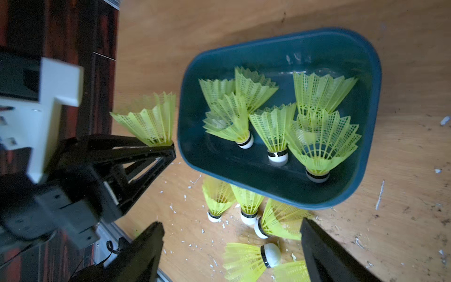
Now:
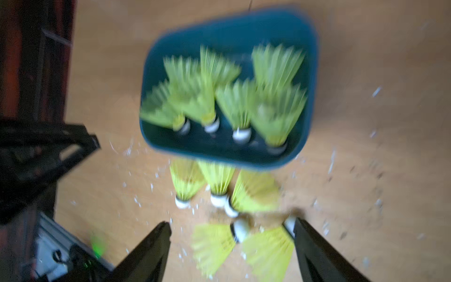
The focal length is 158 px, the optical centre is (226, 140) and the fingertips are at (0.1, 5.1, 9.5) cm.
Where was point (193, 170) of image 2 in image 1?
[224, 187]
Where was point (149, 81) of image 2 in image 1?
[186, 98]
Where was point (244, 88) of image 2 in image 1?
[283, 113]
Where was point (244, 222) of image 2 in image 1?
[274, 246]
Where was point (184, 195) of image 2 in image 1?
[216, 212]
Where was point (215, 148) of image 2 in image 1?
[248, 168]
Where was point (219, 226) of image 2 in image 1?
[249, 244]
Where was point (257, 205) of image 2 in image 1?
[288, 231]
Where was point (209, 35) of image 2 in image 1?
[245, 53]
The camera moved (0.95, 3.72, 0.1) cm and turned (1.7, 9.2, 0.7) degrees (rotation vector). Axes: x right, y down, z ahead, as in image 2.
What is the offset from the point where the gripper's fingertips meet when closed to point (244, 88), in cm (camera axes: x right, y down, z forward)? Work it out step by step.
Match in image 1: (283, 113)
Lens distortion: small
With the camera's turn undone = (283, 113) rotated by (-1.7, -9.2, -0.7) degrees = (255, 118)
Parallax in y = 118 - 88 = 30 px
Pixels from centre = 118 - 140 = -22 px
Depth = (focal length * move down - pixels from centre * move ahead) / parallax = (158 * 3.72 - (-22) * 0.1) / 30 = (587.76 - (-2.2)) / 30 = 589.96 / 30 = 19.7 cm
Right of the camera: about 2.3 cm
Down from the camera: about -6.0 cm
Offset = (right, down, depth) - fingertips = (2.3, -6.0, 19.7) - (0.1, 5.1, 9.5) = (2.2, -11.1, 10.2) cm
Would closing now pinch that exact spot? no
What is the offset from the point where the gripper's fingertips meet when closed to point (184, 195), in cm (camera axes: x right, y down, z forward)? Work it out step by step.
Match in image 1: (216, 212)
Lens distortion: small, but non-square pixels can throw off triangulation
Depth by eye: about 25.3 cm
Right of the camera: about -6.8 cm
Down from the camera: about 8.3 cm
Offset = (right, down, depth) - fingertips = (-6.8, 8.3, 25.3) - (0.1, 5.1, 9.5) = (-6.9, 3.2, 15.8) cm
Would closing now pinch that exact spot? no
